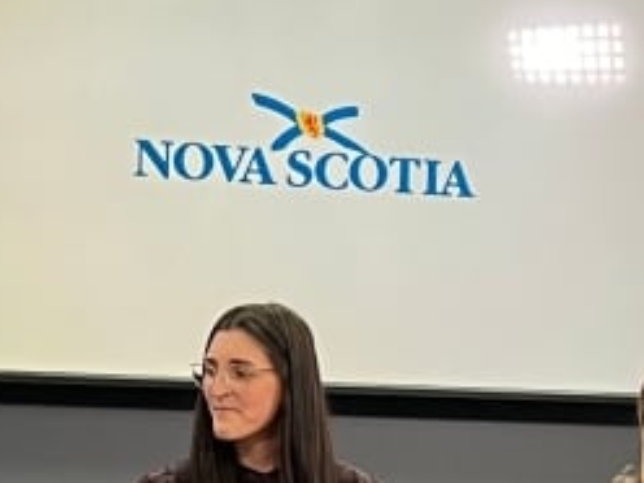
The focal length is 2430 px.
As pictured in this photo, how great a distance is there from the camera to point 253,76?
561cm

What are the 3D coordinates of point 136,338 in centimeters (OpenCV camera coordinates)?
(-42, 22, 547)

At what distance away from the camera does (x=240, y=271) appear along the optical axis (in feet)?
18.3

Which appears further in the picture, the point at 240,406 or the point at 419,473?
the point at 419,473

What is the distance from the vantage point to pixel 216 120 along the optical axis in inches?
220

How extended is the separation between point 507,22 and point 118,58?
960 mm

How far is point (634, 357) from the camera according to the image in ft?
19.2

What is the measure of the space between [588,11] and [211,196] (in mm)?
1052

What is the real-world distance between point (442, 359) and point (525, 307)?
247 millimetres

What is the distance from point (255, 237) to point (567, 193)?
2.59ft

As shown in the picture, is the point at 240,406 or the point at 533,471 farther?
the point at 533,471

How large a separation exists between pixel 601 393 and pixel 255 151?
1026 mm

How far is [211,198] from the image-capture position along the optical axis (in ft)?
18.2

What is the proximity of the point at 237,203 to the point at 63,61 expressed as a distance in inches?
20.3

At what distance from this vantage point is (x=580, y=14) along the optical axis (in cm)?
586

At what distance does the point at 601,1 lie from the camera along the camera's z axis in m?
5.87

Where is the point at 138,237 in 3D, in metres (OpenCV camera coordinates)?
(-0.41, -0.01, 5.49)

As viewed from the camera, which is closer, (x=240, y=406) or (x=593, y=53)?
(x=240, y=406)

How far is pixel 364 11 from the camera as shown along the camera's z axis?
5701mm

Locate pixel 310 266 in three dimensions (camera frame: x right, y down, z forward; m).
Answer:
(-0.03, 0.06, 5.62)

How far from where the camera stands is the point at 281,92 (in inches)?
222
